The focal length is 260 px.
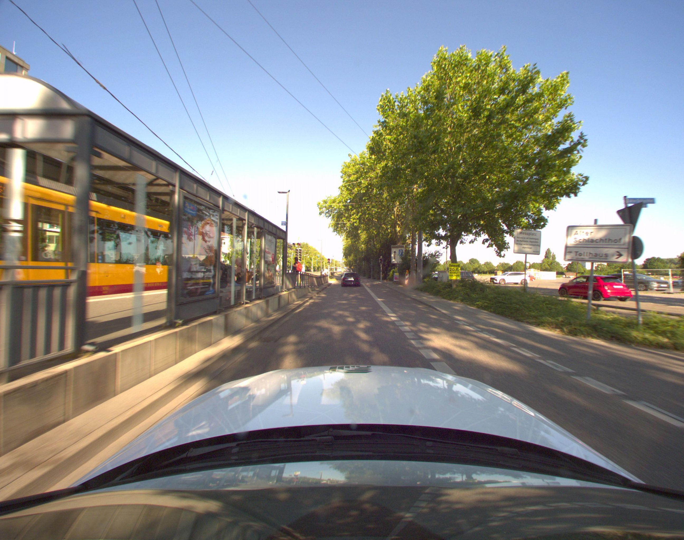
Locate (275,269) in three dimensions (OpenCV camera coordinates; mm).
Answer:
(-2674, 43, 9549)

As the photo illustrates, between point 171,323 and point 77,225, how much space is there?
2244mm

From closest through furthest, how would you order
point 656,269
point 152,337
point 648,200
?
point 152,337
point 648,200
point 656,269

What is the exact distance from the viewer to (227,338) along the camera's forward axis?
5.64 meters

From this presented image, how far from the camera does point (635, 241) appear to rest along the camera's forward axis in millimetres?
6445

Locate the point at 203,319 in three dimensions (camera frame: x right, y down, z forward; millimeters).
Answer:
(-2815, 996, 5020)

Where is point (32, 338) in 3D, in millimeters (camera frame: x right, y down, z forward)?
(-2767, 611, 2254)

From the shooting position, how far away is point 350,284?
23853 millimetres

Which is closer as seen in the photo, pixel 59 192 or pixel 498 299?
pixel 59 192

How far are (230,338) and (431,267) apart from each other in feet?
70.2

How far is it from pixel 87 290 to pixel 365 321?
644 cm

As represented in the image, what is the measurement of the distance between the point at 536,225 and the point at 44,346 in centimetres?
1389

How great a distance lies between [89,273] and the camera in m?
2.76

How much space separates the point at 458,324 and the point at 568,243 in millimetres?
3791

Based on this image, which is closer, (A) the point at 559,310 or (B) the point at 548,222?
(A) the point at 559,310

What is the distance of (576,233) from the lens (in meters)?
7.15

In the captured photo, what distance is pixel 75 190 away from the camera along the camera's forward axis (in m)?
2.68

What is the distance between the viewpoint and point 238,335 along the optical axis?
19.4 ft

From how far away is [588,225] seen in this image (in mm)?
7176

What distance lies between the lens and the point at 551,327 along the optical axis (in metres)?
7.20

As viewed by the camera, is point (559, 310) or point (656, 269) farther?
point (656, 269)

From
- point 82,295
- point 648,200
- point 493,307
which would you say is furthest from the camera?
point 493,307

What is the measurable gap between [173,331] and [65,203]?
19.5 feet
